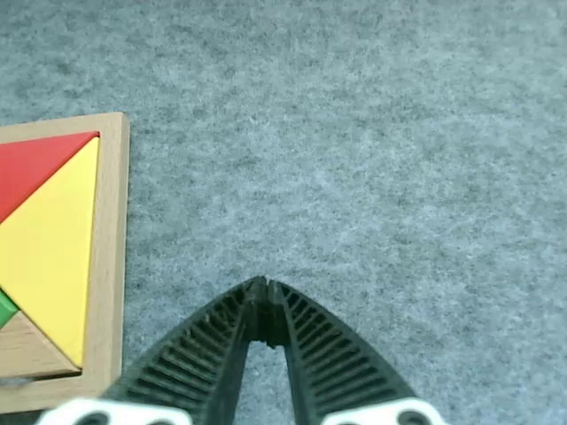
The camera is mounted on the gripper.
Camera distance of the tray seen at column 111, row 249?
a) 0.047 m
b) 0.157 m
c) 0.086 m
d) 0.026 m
b
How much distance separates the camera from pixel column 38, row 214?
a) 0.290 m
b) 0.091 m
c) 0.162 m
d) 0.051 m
c
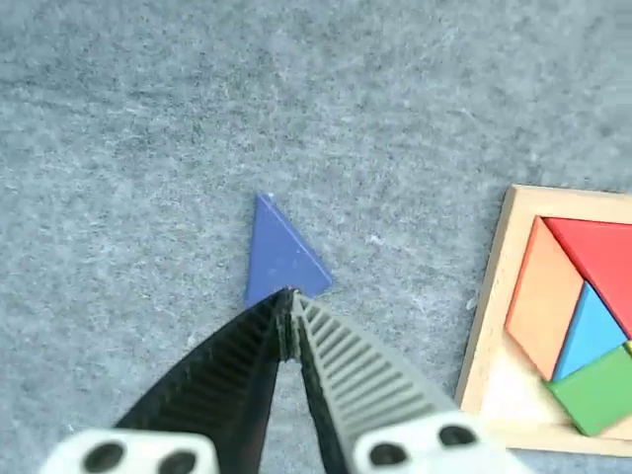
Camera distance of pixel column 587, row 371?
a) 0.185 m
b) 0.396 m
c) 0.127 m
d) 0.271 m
a
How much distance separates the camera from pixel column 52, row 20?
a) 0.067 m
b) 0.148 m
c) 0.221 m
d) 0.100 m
b
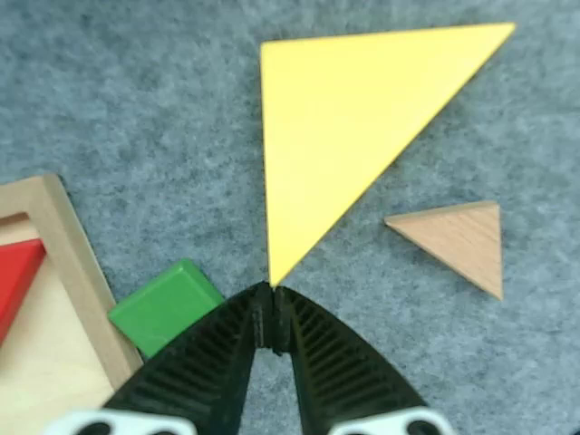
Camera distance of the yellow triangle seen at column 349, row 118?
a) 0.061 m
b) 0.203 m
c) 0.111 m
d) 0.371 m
c
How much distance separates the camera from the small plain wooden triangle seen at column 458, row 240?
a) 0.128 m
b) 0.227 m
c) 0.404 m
a
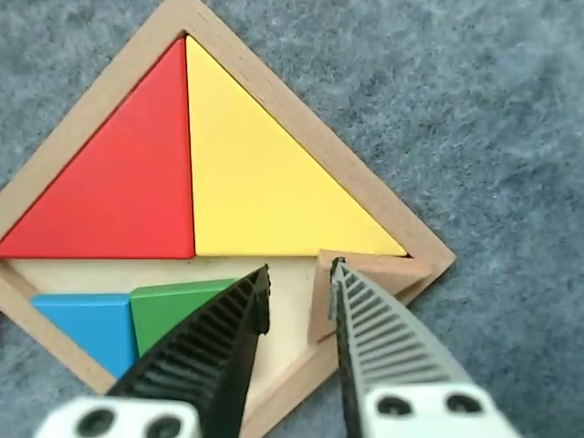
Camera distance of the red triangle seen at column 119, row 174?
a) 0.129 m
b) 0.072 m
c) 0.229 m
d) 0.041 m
a
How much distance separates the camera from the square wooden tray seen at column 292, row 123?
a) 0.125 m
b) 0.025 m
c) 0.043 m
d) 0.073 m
a
